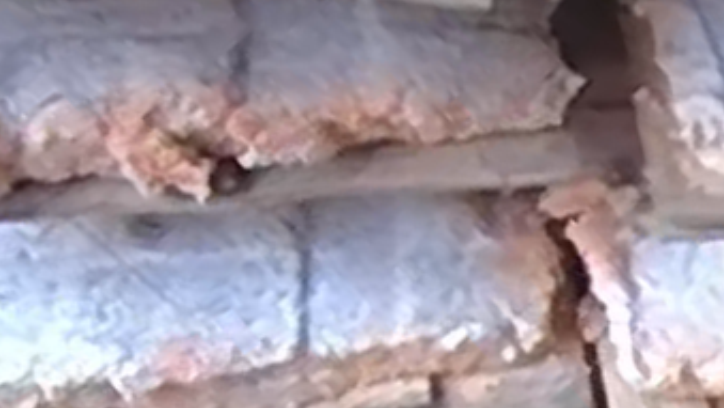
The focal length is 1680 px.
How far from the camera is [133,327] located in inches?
20.66

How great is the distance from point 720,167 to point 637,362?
7.2 cm

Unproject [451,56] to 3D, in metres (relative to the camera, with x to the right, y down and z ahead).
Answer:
(0.026, -0.043, 0.486)

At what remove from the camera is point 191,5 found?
0.50 meters

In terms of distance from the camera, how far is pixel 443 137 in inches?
19.19

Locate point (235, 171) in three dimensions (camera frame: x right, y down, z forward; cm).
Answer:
(-3.6, -0.9, 48.5)

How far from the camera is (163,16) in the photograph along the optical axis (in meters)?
0.50

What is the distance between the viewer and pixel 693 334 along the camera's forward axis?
0.51 meters

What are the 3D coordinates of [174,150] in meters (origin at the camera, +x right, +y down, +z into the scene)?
(-0.052, -0.015, 0.479)

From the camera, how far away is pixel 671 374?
50.5 centimetres

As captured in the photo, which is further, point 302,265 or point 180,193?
point 302,265

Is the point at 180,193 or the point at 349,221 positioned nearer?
the point at 180,193

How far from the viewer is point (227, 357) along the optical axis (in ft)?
1.68

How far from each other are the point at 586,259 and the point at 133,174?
5.69 inches

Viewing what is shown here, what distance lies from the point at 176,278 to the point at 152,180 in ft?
0.20

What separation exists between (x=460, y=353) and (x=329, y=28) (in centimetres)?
10.7

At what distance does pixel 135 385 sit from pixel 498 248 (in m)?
0.12

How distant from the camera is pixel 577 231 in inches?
20.96

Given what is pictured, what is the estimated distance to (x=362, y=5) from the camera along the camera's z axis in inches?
19.50

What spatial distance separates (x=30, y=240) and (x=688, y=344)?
21.4 cm
